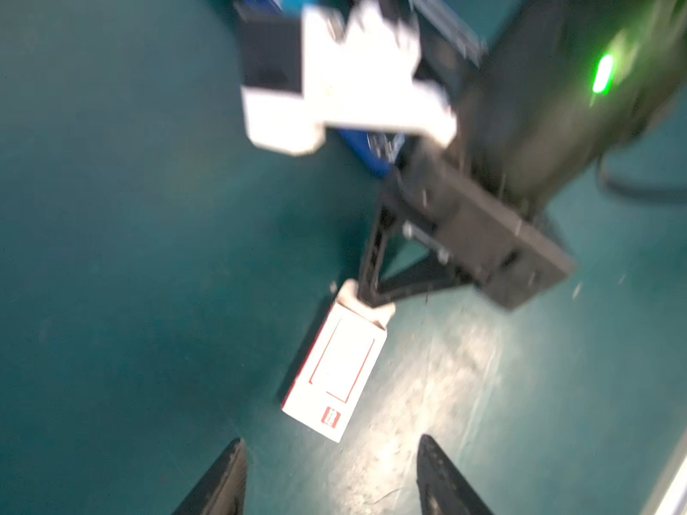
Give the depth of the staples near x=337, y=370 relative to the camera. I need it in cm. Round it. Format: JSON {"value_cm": 17}
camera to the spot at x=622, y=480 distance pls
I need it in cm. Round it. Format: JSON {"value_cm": 20}
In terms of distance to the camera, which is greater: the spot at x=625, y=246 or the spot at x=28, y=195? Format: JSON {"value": "spot at x=625, y=246"}
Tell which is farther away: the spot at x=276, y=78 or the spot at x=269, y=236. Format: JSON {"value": "spot at x=269, y=236"}
